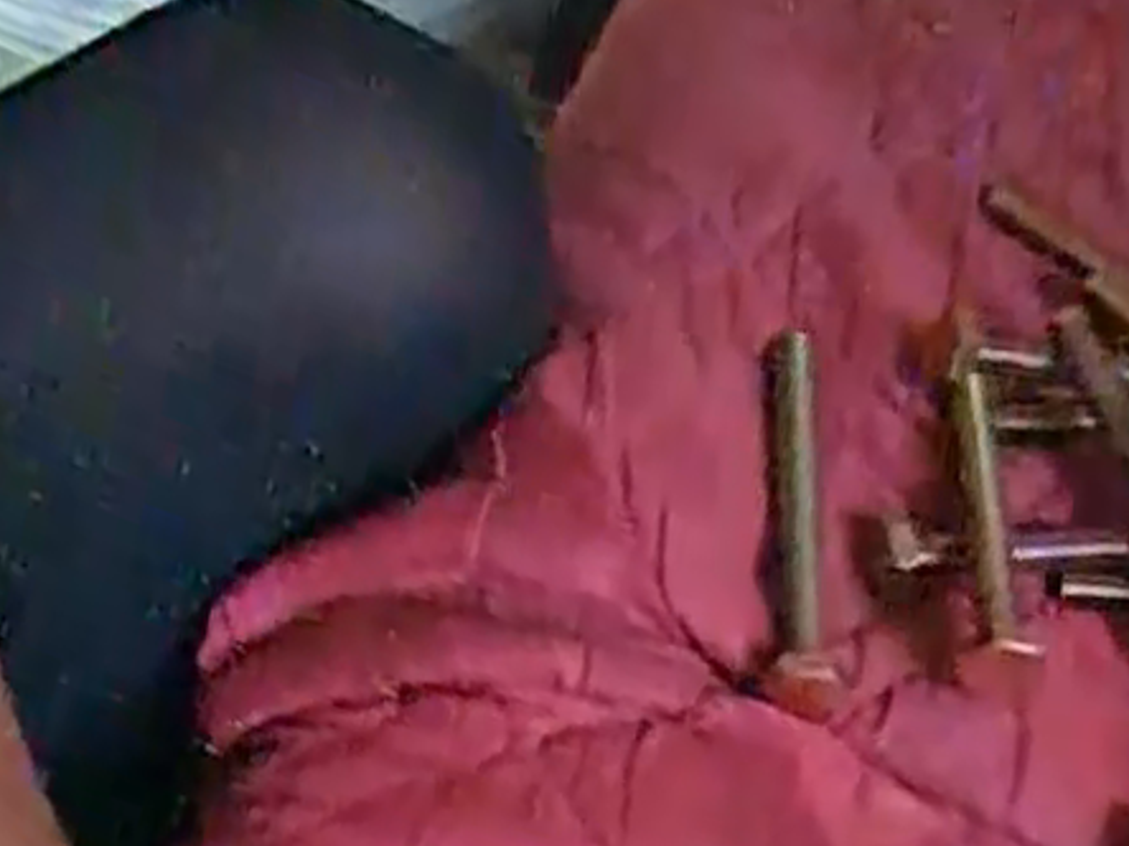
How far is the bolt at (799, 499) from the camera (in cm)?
36.1
